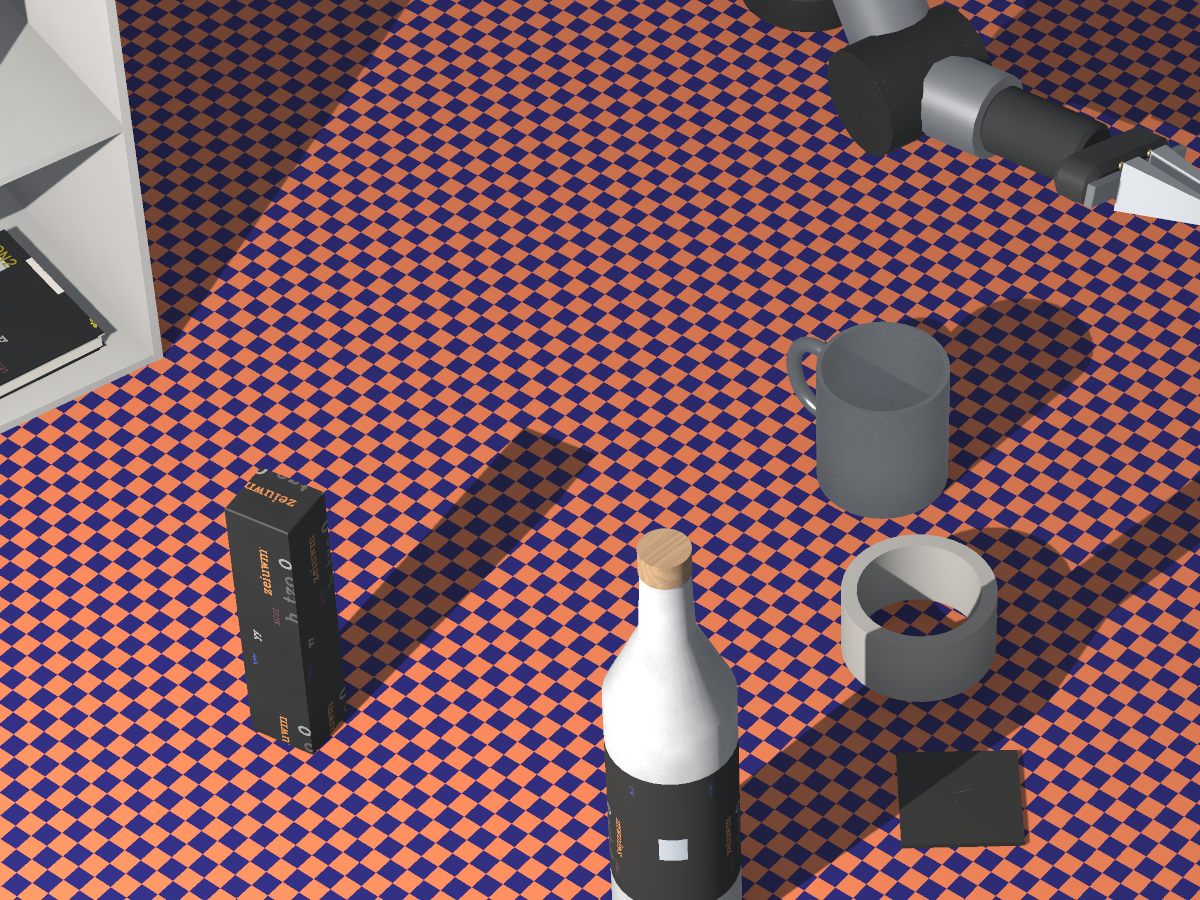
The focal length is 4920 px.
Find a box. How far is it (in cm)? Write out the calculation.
Location: (287, 609)
Edge pixels: (238, 616), (335, 605)
Size in pixels = sqrt((335 - 238)**2 + (616 - 605)**2) = 98 px
Actual size ~ 5.7 cm
Distance from the camera = focal length * actual size / size in pixels = 4920 * 5.7 / 98 = 286.2 cm
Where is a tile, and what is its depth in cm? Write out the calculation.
Location: (959, 799)
Edge pixels: (899, 800), (1020, 797)
Size in pixels = sqrt((1020 - 899)**2 + (800 - 797)**2) = 121 px
Actual size ~ 7.2 cm
Distance from the camera = focal length * actual size / size in pixels = 4920 * 7.2 / 121 = 292.8 cm
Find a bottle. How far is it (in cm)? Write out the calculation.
Location: (671, 744)
Edge pixels: (603, 716), (737, 713)
Size in pixels = sqrt((737 - 603)**2 + (716 - 713)**2) = 134 px
Actual size ~ 7.5 cm
Distance from the camera = focal length * actual size / size in pixels = 4920 * 7.5 / 134 = 275.4 cm
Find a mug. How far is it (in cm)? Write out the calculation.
Location: (878, 417)
Edge pixels: (859, 325), (900, 516)
Size in pixels = sqrt((900 - 859)**2 + (516 - 325)**2) = 195 px
Actual size ~ 12.3 cm
Distance from the camera = focal length * actual size / size in pixels = 4920 * 12.3 / 195 = 310.3 cm
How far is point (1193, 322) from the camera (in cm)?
321.6
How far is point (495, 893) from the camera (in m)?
2.89
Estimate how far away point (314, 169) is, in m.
3.35
